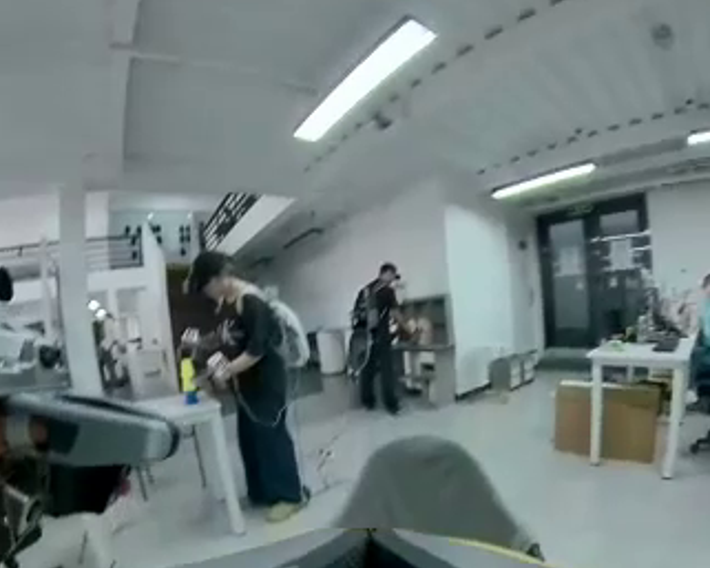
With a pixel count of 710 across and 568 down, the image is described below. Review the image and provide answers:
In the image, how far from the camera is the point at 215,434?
1.569 meters

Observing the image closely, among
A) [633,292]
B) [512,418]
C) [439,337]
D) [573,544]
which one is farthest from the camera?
[439,337]

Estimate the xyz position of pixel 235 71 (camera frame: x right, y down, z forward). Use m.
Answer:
(-0.849, -1.558, 2.267)

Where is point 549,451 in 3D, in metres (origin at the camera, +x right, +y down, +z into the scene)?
(1.501, 1.223, 2.075)

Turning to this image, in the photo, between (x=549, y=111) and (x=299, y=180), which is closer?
(x=549, y=111)

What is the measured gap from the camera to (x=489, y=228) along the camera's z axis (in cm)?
465.3

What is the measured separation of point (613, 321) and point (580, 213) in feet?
11.051

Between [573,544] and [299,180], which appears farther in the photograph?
[299,180]

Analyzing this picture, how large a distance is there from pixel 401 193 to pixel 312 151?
4.716 ft

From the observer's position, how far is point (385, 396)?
3.592 metres

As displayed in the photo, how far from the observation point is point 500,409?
3267 mm

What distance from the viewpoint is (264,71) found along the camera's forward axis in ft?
7.637

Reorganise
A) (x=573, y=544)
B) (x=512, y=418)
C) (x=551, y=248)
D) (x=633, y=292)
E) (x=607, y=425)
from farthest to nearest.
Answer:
(x=551, y=248)
(x=512, y=418)
(x=633, y=292)
(x=607, y=425)
(x=573, y=544)

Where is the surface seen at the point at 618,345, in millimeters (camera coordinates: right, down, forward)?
(1782, 336, 1863)

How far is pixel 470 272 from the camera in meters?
4.233

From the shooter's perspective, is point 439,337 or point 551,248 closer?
point 439,337

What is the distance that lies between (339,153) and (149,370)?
12.529 feet

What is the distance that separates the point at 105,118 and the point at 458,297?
3.945 meters

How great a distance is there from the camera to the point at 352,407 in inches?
150.80

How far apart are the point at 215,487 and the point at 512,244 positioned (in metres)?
5.033

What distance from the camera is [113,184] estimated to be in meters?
2.855

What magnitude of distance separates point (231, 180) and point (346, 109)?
1.899 meters

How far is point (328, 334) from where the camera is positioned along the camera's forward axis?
5375 millimetres
